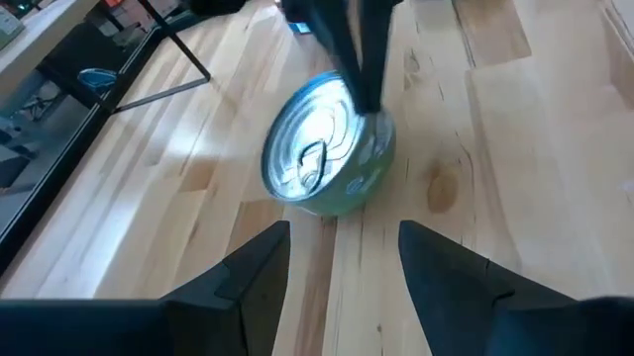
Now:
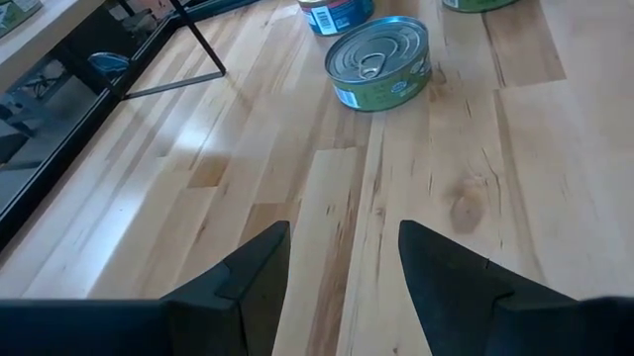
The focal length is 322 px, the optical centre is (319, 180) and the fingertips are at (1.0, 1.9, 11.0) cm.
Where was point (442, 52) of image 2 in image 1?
[414, 40]
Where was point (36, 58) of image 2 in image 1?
[20, 79]
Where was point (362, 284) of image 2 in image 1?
[345, 272]
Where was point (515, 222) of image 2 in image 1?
[487, 197]
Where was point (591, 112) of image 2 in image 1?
[556, 85]
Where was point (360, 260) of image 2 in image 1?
[343, 249]
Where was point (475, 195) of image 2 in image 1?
[450, 174]
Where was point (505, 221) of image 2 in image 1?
[478, 197]
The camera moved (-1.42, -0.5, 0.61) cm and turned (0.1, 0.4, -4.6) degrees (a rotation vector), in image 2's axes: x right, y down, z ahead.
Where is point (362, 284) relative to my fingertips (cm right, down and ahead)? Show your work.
Same point in image 1: (345, 272)
Lens distortion: small
Corrected for the turn = (345, 272) rotated by (-0.1, -0.4, 4.6) degrees = (335, 274)
Disparity in x = 335 - 362 = -27 px
Pixels from centre = 335 - 319 = 16 px
Depth = (focal length * move right - pixels from centre * move ahead) / disparity = (322 * (-1.42) - 16 * 0.61) / (-27) = (-457.24 - 9.76) / (-27) = -467 / (-27) = 17.3 cm
Right of the camera = (x - centre x) * depth / focal length = (362 - 319) * 17.3 / 322 = 2.3 cm
Down from the camera = (y - centre y) * depth / focal length = (284 - 180) * 17.3 / 322 = 5.6 cm
Offset = (right, down, depth) - fingertips = (2.3, 5.6, 17.3) - (1.0, 1.9, 11.0) = (1.3, 3.7, 6.3) cm
Between the fingers? no
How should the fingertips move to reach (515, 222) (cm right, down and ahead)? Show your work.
Same point in image 1: (487, 197)
Lens distortion: small
Corrected for the turn = (487, 197) rotated by (-0.1, -0.4, 4.6) degrees = (482, 211)
Disparity in x = 482 - 515 = -33 px
Pixels from centre = 482 - 319 = 163 px
Depth = (focal length * move right - pixels from centre * move ahead) / disparity = (322 * (-1.42) - 163 * 0.61) / (-33) = (-457.24 - 99.43) / (-33) = -556.67 / (-33) = 16.9 cm
Right of the camera: about 10.5 cm
Down from the camera: about 2.2 cm
Offset = (right, down, depth) - fingertips = (10.5, 2.2, 16.9) - (1.0, 1.9, 11.0) = (9.5, 0.3, 5.9) cm
Between the fingers? no
